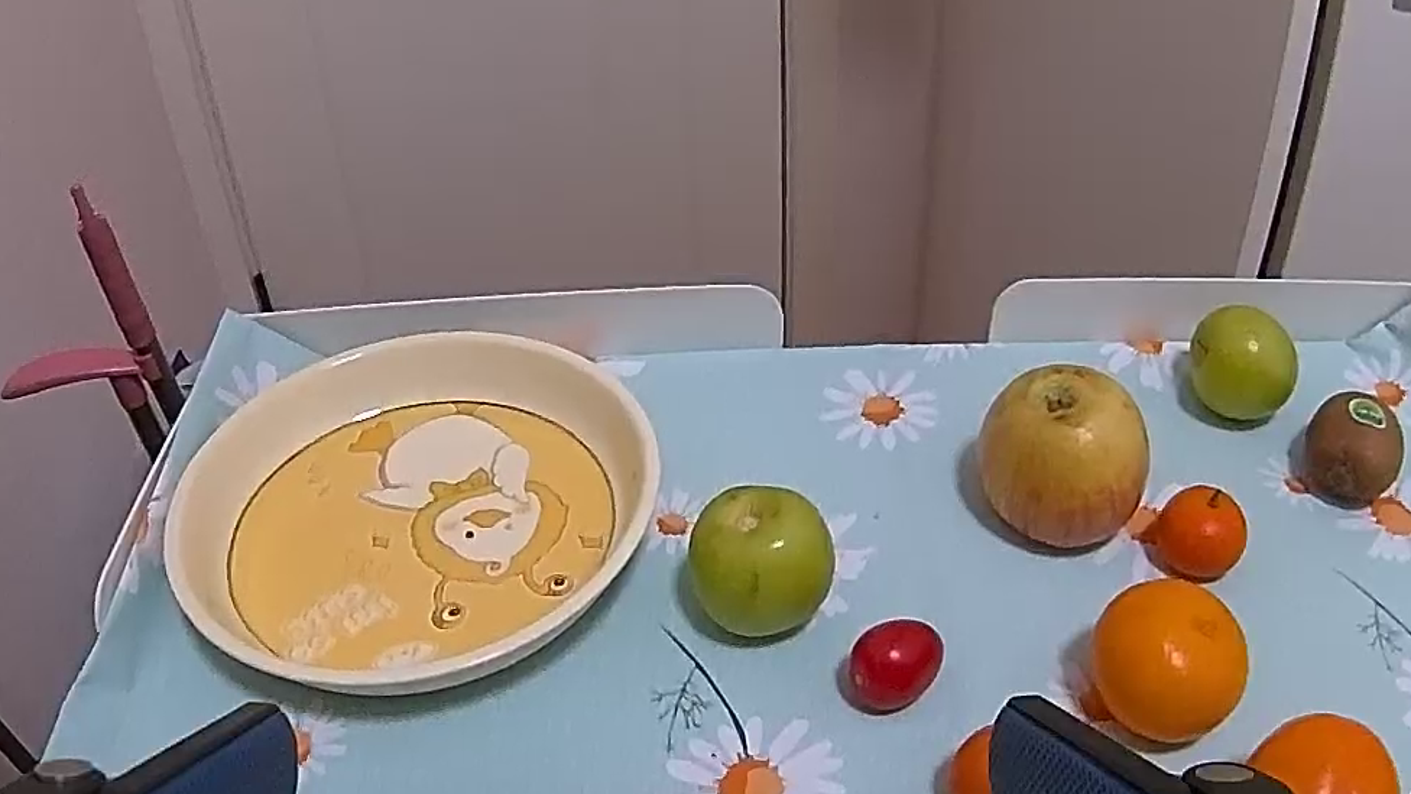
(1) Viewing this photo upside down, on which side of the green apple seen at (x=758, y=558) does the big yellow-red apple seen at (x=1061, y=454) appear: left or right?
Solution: Left.
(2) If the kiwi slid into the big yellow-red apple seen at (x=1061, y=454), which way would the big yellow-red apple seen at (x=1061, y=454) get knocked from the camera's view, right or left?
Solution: Left.
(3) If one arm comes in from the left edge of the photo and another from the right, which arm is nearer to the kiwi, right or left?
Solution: Right.
